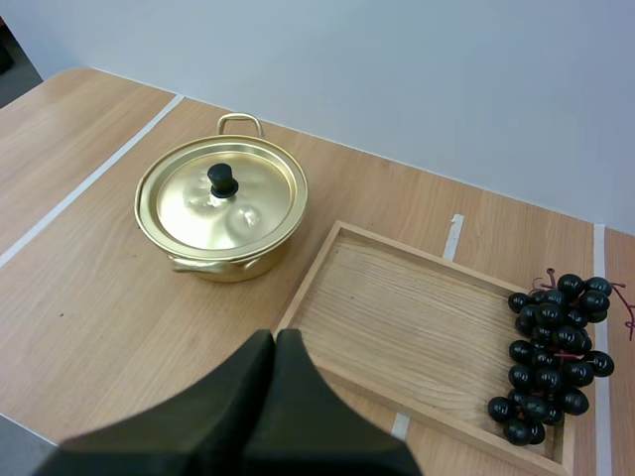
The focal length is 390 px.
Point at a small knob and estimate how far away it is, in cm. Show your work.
Pixel: (223, 180)
Edge pixels: (219, 164), (227, 198)
Size in the image = sqrt((227 - 219)^2 + (198 - 164)^2) = 35 px
Real size: about 3.3 cm
Depth = focal length * real size / size in the image = 390 * 3.3 / 35 = 36.8 cm
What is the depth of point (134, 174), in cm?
49.9
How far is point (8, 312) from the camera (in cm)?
38.1
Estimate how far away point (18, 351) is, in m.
0.36
